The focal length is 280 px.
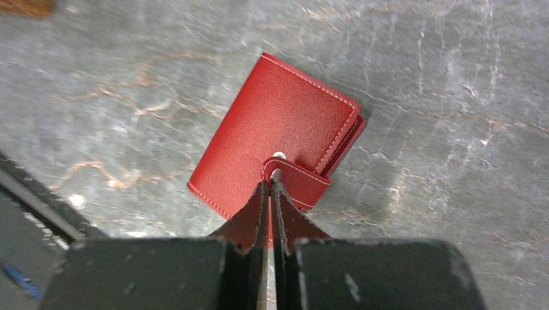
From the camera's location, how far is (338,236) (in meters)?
0.176

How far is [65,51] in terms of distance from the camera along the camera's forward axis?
0.829 feet

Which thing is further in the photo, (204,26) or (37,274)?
(37,274)

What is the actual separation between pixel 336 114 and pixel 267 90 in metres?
0.045

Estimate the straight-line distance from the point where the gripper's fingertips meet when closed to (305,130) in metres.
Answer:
0.040

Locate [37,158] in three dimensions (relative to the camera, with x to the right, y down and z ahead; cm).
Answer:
(-22.7, 0.2, 26.7)

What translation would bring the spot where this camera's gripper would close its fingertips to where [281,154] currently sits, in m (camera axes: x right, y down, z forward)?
(0.006, -0.018, 0.018)

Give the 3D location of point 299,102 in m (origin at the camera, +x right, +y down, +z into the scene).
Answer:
(0.015, -0.032, 0.165)

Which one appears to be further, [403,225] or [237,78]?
[237,78]

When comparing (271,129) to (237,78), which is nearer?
(271,129)

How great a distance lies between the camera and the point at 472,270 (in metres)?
0.153

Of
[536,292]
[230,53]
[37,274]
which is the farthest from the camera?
[37,274]

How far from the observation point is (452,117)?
0.155 m

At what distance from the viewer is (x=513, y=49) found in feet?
0.479

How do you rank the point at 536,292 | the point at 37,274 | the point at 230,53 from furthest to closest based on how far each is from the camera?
the point at 37,274, the point at 230,53, the point at 536,292

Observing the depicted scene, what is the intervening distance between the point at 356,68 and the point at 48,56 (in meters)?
0.279

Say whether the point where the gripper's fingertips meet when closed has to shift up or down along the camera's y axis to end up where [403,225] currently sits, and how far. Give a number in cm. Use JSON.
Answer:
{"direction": "down", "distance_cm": 2.4}

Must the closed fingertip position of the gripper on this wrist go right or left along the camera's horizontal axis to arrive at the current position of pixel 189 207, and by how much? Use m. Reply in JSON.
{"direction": "left", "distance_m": 0.062}

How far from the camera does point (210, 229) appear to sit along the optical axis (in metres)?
0.206

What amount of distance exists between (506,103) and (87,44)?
12.28 inches

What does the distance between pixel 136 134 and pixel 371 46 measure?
0.612 ft

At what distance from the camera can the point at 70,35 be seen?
250 mm

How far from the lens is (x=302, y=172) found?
0.157 metres

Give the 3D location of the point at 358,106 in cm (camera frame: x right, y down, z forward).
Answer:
(4.8, -2.8, 15.5)

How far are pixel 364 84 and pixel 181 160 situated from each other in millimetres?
141

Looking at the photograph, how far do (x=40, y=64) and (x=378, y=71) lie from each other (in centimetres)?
30.3

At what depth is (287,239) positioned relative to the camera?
0.245 ft
